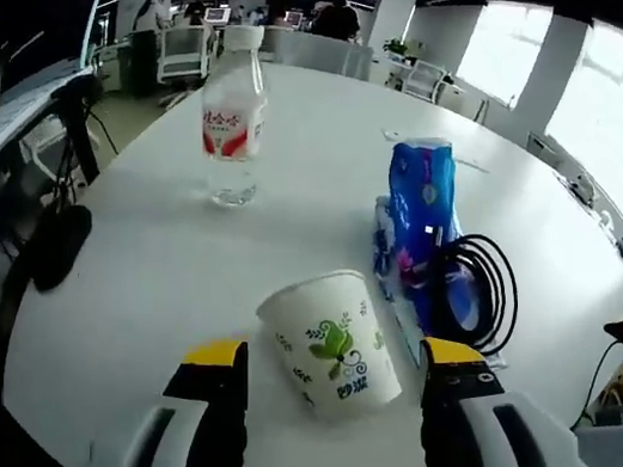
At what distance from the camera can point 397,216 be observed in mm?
205

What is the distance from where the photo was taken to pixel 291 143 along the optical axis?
371 millimetres

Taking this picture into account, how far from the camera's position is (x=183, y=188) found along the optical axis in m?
0.261

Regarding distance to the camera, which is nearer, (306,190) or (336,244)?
(336,244)

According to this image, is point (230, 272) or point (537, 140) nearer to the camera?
point (230, 272)

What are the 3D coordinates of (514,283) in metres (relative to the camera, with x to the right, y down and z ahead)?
(0.198, 0.050, 0.185)

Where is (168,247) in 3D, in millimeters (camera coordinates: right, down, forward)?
(-131, 13, 204)

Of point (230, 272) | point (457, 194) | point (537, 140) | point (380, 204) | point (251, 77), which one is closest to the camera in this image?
point (251, 77)

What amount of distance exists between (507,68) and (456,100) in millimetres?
1053

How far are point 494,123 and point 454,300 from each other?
3626 mm

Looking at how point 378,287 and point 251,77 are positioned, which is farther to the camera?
point 378,287

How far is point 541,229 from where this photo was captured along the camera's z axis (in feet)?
1.248

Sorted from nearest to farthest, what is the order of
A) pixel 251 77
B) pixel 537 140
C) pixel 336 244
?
1. pixel 251 77
2. pixel 336 244
3. pixel 537 140

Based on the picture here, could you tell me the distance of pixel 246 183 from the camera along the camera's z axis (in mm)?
236

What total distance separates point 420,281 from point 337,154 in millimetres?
242

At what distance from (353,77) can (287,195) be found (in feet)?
3.040

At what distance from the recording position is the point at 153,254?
195 mm

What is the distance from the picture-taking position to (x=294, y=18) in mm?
2320

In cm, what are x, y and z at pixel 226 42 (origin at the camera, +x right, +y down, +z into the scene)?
(-6.9, -14.6, 14.5)

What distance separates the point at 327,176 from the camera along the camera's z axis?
1.066 ft

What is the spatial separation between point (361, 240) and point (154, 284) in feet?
0.658

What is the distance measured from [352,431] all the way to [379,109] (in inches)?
27.45

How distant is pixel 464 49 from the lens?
2970mm
